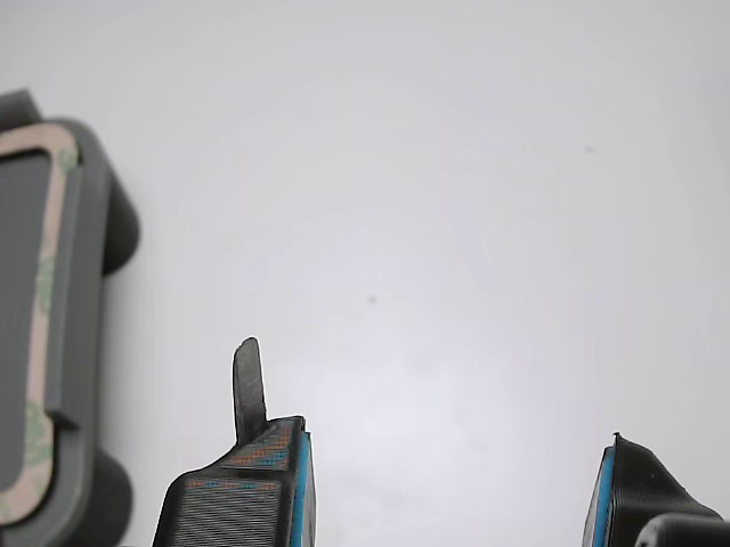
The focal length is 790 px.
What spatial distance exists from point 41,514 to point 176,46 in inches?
10.01

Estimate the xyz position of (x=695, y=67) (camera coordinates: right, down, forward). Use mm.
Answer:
(165, -117, 361)

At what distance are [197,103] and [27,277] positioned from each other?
137mm

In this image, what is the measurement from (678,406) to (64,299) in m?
0.229

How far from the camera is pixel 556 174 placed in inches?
13.15

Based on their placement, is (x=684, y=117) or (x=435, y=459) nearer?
(x=435, y=459)

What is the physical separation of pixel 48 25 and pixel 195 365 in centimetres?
24.0

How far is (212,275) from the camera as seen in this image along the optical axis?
319 millimetres

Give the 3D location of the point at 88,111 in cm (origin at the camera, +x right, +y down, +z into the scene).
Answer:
(-14.6, -9.1, 36.2)

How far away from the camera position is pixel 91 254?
262 millimetres

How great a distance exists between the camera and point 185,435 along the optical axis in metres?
0.290

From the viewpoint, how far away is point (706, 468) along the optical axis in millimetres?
275

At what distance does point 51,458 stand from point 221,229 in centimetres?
13.4

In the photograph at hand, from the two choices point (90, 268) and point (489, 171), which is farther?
point (489, 171)

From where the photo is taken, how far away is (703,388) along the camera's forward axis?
289mm

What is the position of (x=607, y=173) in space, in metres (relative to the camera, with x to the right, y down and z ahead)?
(0.102, -0.052, 0.334)

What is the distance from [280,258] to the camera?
0.321m

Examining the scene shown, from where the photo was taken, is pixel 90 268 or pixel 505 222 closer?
pixel 90 268

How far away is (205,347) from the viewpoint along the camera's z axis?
1.003 ft

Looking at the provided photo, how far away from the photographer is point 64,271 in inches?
9.44

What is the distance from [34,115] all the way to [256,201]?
10.6 cm
